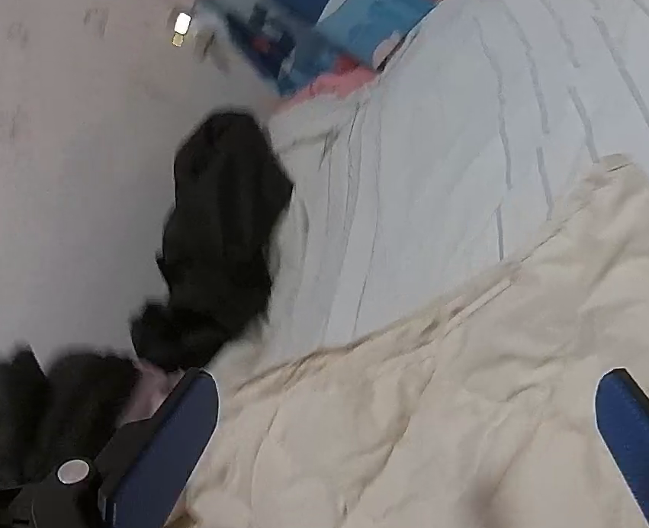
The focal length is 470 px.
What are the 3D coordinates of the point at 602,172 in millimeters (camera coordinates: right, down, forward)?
(201, -67, 297)

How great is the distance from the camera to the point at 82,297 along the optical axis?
103.9 centimetres

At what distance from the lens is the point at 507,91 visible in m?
0.471

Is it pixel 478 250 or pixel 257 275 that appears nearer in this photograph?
pixel 478 250

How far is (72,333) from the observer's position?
3.256ft

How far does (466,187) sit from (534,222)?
13.1 cm

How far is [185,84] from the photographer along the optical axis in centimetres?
128.5

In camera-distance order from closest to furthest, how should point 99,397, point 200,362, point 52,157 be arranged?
point 99,397
point 200,362
point 52,157

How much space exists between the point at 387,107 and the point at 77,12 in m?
1.094

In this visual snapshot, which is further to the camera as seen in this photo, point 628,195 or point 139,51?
point 139,51

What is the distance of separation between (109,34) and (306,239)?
3.188 feet

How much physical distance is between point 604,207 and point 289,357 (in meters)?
0.489

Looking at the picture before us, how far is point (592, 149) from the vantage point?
31.9 cm

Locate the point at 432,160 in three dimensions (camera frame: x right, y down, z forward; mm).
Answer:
(133, -130, 571)

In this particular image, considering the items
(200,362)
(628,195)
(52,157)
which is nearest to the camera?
(628,195)

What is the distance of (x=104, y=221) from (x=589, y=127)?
44.68 inches

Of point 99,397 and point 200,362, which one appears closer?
point 99,397

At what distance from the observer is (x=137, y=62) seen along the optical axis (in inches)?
49.69

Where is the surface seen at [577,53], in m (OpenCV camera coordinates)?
(0.242, -0.209, 0.380)

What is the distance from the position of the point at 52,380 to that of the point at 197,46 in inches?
37.13

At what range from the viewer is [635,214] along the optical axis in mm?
254

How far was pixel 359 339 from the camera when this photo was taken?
1.623 feet

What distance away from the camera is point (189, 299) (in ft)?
2.504
